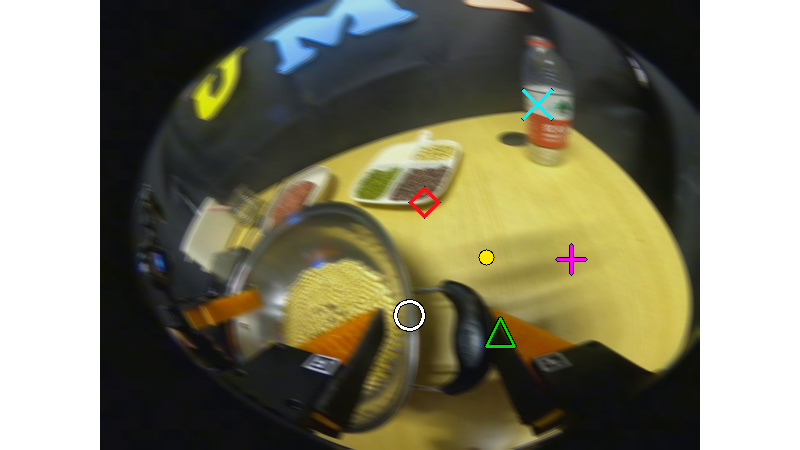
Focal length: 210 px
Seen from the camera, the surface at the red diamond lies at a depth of 24 cm.
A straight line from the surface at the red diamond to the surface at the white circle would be 16 cm long.
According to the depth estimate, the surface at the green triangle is 9 cm from the camera.
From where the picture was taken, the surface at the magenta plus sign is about 14 cm away.
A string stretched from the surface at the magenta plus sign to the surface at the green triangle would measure 12 cm.
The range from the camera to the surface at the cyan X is 16 cm.
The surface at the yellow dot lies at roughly 18 cm from the camera.
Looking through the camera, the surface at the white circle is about 11 cm away.
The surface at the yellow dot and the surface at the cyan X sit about 22 cm from each other.
